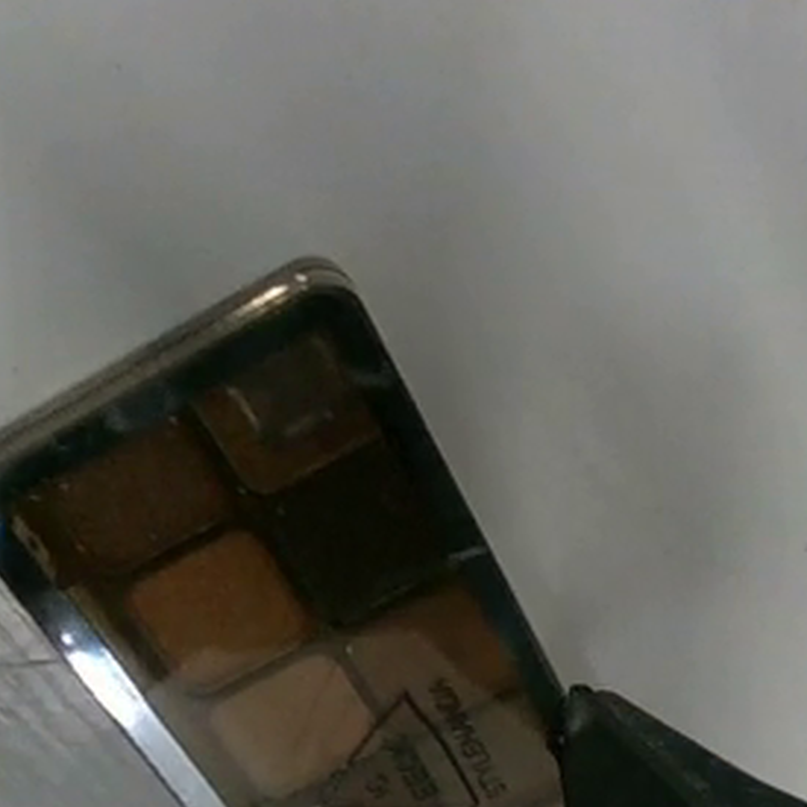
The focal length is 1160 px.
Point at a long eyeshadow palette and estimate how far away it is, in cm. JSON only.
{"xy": [233, 523], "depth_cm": 14.0}
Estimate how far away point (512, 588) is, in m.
0.157
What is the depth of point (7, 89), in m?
0.122
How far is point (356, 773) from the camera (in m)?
0.159
